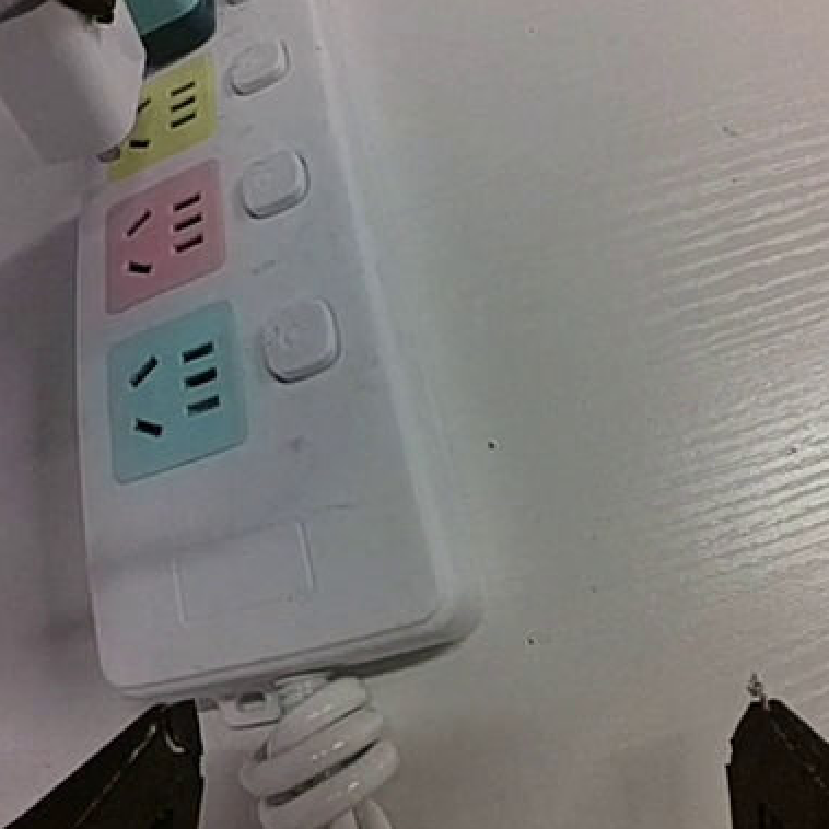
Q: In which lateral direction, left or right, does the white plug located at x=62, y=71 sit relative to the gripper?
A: left
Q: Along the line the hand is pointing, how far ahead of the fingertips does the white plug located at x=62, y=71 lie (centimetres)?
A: 8.3 centimetres
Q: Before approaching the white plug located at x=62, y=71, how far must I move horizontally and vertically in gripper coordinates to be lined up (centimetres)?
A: left: 8.4 centimetres / up: 8.8 centimetres
